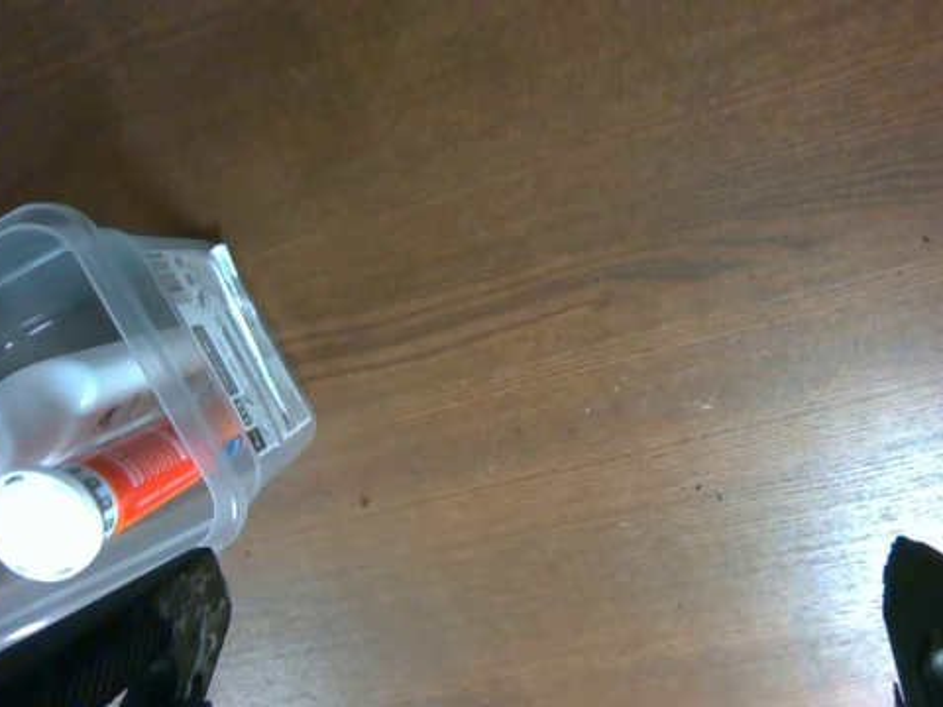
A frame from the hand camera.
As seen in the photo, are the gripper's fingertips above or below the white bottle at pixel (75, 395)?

below

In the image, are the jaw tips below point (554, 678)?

no

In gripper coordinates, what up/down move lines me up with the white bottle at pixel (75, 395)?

3.4 cm down

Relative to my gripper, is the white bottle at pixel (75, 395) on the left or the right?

left

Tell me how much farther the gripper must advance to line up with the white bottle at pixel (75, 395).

12.0 cm

